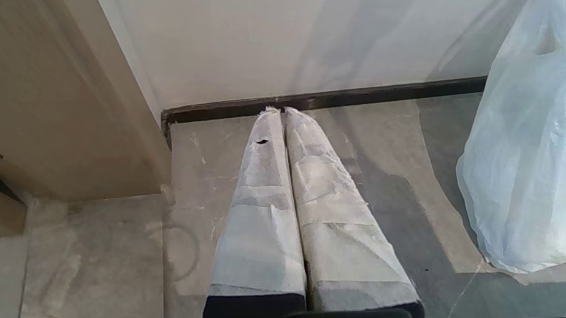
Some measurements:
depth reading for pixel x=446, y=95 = 871 millimeters
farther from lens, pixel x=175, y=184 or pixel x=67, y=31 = pixel x=175, y=184
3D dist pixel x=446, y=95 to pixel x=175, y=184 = 589 millimeters
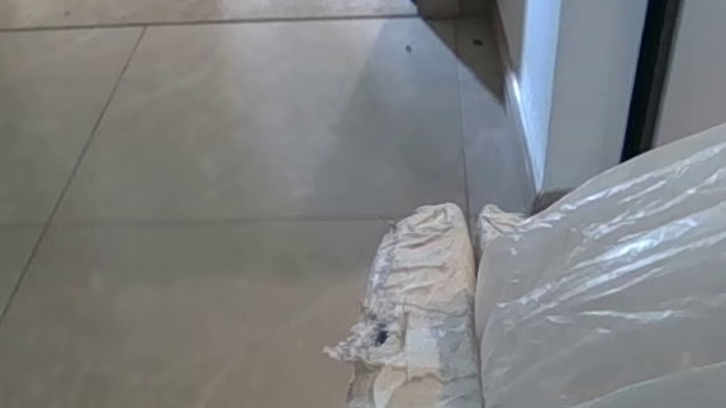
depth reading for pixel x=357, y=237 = 1138 millimeters
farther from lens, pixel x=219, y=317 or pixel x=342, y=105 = pixel x=342, y=105
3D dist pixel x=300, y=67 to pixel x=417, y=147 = 331 millimeters
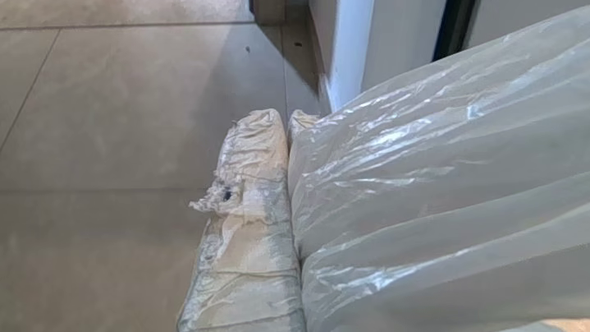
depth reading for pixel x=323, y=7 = 1169 millimeters
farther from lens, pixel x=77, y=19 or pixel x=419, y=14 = pixel x=77, y=19
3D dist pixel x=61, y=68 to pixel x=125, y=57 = 162 millimeters
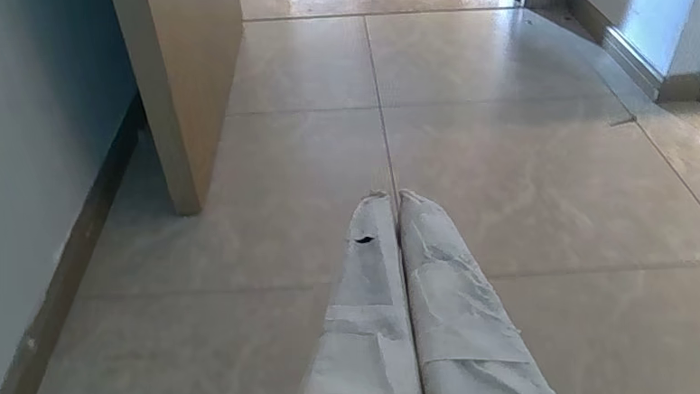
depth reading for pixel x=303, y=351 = 897 millimeters
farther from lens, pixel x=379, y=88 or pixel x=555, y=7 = pixel x=555, y=7
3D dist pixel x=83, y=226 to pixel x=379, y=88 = 848 millimeters
